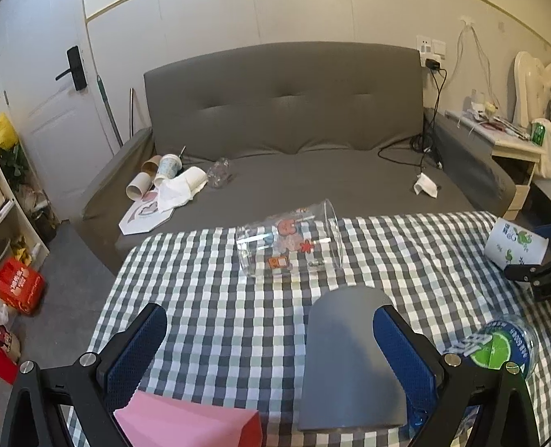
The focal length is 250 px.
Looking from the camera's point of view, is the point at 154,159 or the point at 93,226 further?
the point at 154,159

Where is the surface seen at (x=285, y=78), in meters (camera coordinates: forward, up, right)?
(0.835, 0.544, 0.039)

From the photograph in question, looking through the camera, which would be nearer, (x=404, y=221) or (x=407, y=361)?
(x=407, y=361)

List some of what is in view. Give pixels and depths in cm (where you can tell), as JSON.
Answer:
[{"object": "clear printed cup", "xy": [289, 241]}, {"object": "grey sofa", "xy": [291, 127], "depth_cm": 92.5}, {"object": "pink cup", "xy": [197, 441], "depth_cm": 9.7}, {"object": "grey cup", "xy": [351, 364], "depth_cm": 12.4}, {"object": "checked tablecloth", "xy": [213, 323], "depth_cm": 22.5}]

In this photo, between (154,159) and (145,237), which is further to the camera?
(154,159)

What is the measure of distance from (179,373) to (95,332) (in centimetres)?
12.4

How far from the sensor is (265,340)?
0.21m

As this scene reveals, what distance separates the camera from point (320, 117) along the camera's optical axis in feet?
2.96

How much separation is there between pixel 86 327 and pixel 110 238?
1.515ft

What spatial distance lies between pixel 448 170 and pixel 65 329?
1.71 meters

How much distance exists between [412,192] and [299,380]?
0.70m

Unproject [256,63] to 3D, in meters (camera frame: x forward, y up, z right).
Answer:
(0.807, 0.601, -0.067)

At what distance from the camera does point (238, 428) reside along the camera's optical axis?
105 mm

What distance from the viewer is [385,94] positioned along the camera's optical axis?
835 mm

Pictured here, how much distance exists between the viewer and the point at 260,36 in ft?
2.65

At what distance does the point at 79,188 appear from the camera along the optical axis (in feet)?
4.05

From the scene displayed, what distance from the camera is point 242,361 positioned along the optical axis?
19.2 cm

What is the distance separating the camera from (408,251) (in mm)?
262
